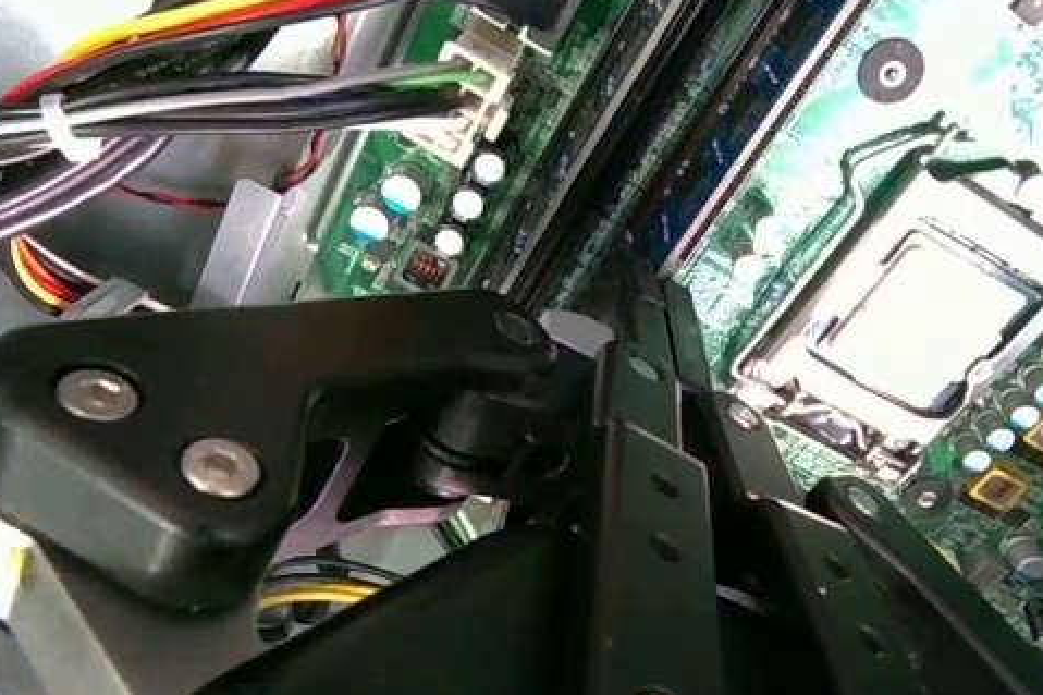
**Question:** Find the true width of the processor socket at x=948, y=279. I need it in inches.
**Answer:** 2.6 inches

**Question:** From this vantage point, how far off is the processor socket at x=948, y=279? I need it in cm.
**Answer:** 17.6 centimeters

